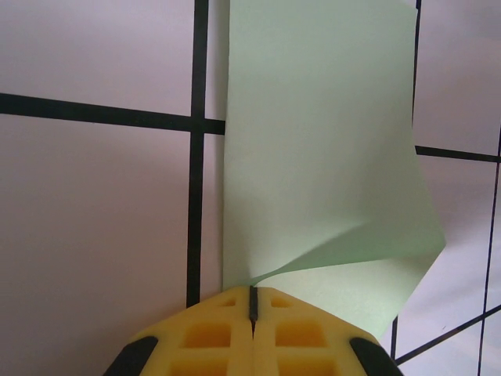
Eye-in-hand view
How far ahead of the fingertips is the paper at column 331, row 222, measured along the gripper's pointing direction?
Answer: 26 millimetres.
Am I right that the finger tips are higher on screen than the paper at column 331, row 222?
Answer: No.
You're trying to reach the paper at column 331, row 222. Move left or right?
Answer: Right.
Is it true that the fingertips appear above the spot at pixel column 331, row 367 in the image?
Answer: Yes.
